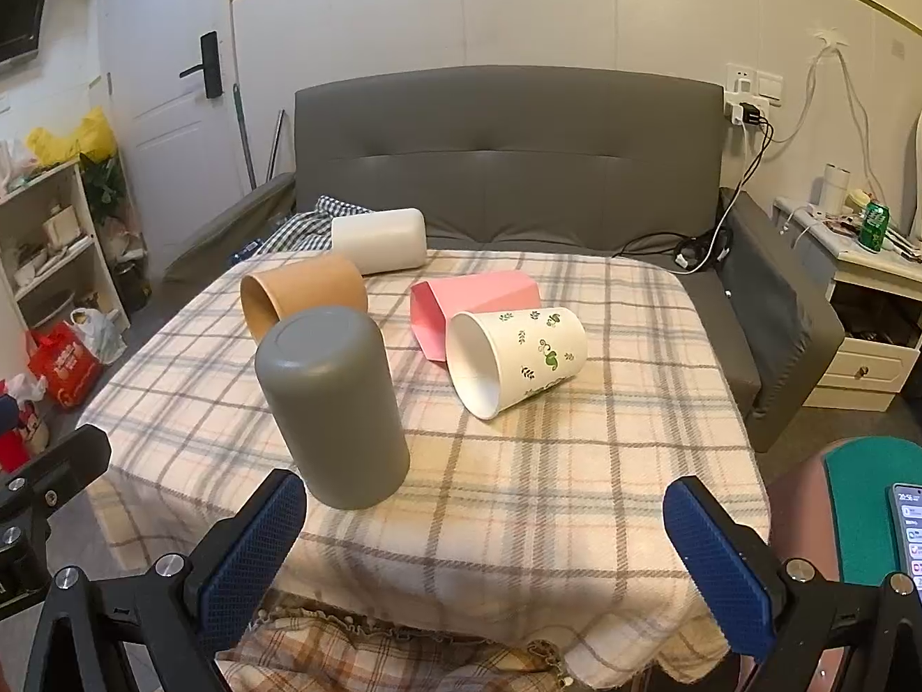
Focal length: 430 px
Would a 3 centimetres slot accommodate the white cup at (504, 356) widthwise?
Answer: no
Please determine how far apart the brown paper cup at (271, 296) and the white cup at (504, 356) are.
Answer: ~18.0 centimetres
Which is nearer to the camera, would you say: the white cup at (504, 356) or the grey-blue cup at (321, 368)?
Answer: the grey-blue cup
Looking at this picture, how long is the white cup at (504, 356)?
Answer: ~9.9 centimetres
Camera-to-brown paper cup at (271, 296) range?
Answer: ~29.1 centimetres
